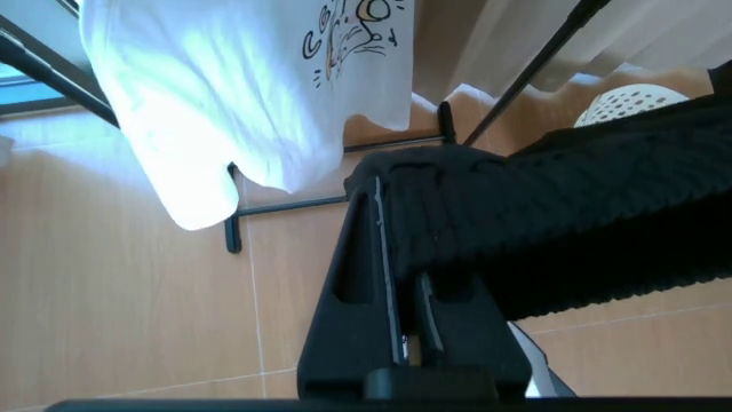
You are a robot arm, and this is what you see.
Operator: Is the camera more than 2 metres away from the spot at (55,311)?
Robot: No.
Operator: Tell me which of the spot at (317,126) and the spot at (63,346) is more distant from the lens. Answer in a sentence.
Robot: That would be the spot at (63,346).
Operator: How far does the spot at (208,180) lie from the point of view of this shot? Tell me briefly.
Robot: 0.400 metres from the camera.
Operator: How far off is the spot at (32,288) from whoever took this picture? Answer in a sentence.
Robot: It's roughly 1.219 metres from the lens.
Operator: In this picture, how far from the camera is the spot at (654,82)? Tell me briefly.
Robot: 1.288 metres from the camera.
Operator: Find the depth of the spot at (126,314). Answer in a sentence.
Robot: It's about 1.196 metres away.
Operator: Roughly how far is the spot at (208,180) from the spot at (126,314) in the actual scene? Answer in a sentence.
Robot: My estimate is 1.068 metres.
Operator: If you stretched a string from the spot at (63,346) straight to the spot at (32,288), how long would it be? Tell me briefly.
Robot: About 0.223 metres, straight-line.
